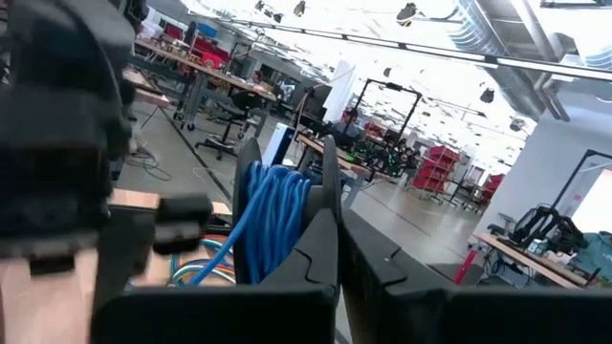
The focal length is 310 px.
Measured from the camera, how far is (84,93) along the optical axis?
0.629 feet

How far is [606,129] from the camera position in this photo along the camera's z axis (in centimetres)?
380.9

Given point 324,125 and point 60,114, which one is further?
point 324,125

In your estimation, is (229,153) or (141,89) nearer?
(141,89)

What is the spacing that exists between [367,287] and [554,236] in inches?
123.56

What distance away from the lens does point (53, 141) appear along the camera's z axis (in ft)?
0.582

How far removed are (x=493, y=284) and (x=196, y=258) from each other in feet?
7.839

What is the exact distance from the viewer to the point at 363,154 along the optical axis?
349.8 cm

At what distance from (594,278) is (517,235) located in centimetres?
52.0

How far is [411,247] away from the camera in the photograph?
11.737 ft

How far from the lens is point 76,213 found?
197mm

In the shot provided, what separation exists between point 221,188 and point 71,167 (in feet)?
9.644

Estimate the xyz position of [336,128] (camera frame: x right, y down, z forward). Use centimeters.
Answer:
(38.0, -49.5, 379.9)

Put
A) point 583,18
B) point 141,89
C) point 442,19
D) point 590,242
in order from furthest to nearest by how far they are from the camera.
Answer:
point 442,19 → point 590,242 → point 583,18 → point 141,89

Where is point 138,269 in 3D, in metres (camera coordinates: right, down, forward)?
(-0.107, 0.065, 0.194)

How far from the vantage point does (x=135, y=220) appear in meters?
0.207

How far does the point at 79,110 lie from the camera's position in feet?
0.620

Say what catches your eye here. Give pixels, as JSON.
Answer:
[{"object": "blue cord", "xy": [279, 206]}]
